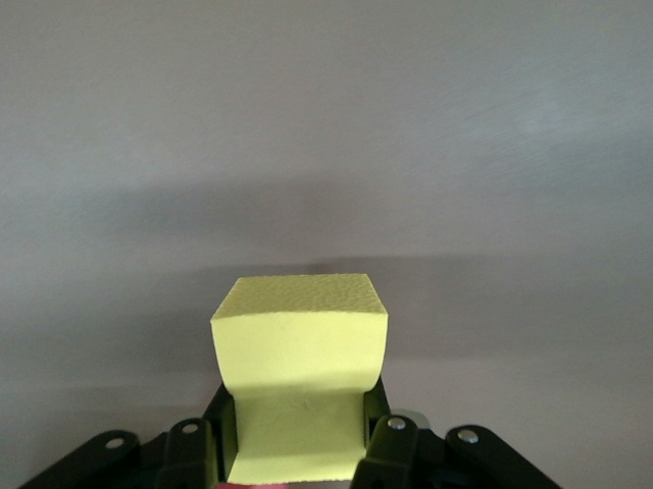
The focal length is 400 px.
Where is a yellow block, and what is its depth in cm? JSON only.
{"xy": [300, 338], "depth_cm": 12.9}
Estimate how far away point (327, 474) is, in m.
0.135
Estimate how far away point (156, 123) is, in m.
0.228
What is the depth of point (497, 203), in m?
0.222
